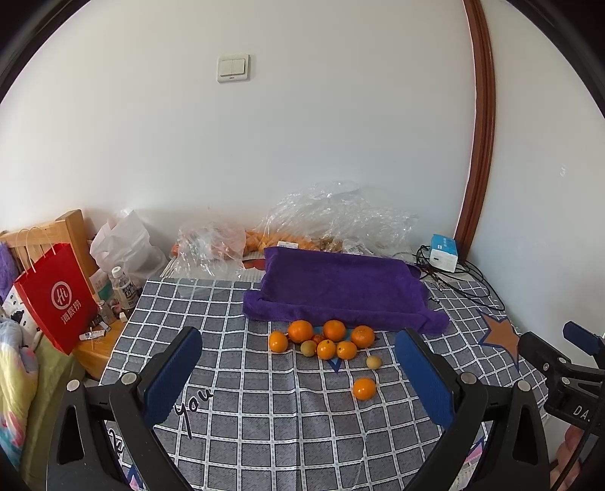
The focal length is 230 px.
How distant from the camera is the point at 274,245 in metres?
0.621

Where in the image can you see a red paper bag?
[57, 298]

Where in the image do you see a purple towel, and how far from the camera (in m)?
(340, 291), 0.503 m

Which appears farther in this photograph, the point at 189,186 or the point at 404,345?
the point at 189,186

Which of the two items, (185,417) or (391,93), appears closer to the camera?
(185,417)

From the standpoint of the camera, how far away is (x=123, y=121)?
0.478 metres

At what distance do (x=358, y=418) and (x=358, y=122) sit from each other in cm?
67.7

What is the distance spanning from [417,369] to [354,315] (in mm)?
328

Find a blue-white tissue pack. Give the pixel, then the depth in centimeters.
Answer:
[443,252], 58.5 centimeters

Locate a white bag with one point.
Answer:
(125, 245)

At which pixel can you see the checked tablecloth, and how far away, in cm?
[265, 377], 31.8 cm

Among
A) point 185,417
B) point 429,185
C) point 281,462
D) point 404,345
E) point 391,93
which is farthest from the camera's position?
point 429,185

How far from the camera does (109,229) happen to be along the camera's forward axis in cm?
58.1

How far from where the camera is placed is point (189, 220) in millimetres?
671

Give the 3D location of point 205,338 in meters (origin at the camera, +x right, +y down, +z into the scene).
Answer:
(-0.165, 0.134, 0.370)

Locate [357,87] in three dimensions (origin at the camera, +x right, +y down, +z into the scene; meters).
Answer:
(0.163, -0.483, 0.494)

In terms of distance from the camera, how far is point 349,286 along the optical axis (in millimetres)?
520

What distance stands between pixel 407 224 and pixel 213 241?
53.7 cm

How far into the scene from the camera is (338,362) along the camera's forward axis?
350 millimetres

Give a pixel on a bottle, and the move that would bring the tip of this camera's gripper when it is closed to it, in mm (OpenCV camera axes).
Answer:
(123, 289), offset (-448, 33, 338)

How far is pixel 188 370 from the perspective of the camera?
3.34 inches

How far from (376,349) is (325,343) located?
10.1 cm

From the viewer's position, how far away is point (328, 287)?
1.681ft
